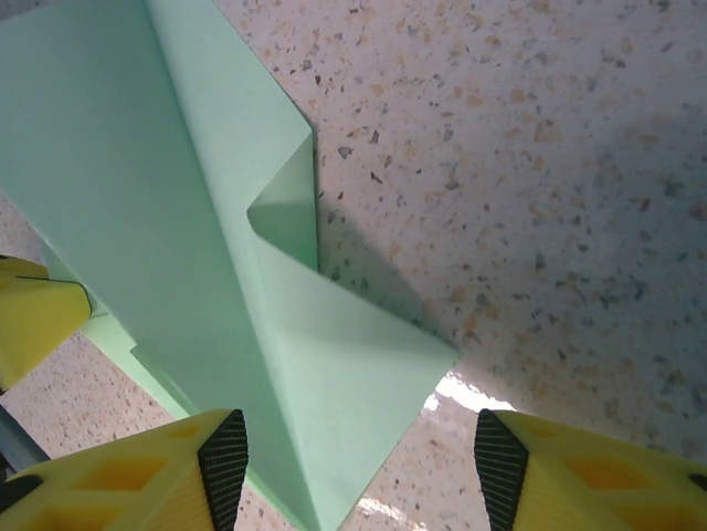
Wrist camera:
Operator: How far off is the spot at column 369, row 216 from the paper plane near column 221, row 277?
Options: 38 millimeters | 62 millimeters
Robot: 62 millimeters
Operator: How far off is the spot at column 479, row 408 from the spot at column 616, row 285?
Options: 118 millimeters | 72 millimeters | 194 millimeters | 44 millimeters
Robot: 44 millimeters
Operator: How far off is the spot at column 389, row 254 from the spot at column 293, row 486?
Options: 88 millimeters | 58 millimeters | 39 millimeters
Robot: 88 millimeters
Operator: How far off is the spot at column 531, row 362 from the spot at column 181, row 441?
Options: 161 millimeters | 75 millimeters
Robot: 75 millimeters
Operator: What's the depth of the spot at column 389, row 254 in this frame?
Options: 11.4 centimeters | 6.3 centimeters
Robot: 11.4 centimeters
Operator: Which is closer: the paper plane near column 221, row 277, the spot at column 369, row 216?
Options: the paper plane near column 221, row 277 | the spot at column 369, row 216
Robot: the spot at column 369, row 216
